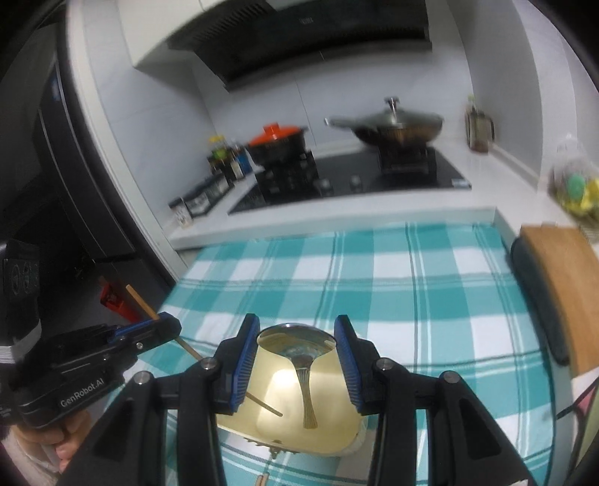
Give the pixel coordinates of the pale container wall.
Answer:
(337, 411)

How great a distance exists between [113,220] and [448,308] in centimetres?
109.9

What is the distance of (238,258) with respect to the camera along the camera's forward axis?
0.62m

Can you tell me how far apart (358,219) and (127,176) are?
73.9cm

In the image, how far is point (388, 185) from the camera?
57.5 cm

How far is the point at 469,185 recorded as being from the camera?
461mm

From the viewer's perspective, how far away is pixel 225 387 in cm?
6.4

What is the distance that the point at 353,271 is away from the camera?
1.497ft

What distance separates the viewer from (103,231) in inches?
31.54

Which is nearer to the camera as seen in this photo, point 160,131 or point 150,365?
point 150,365

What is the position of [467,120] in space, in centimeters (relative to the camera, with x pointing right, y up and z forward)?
(72.5, 58.5, 63.4)

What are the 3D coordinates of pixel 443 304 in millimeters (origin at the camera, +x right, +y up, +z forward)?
(250, -78, 327)

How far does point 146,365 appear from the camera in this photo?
1.321 feet

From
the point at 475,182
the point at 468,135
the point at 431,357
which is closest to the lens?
the point at 431,357

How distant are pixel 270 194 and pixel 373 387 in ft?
2.45

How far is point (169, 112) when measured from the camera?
0.72 metres

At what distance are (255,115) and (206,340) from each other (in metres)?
0.99

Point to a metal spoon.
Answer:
[305,374]
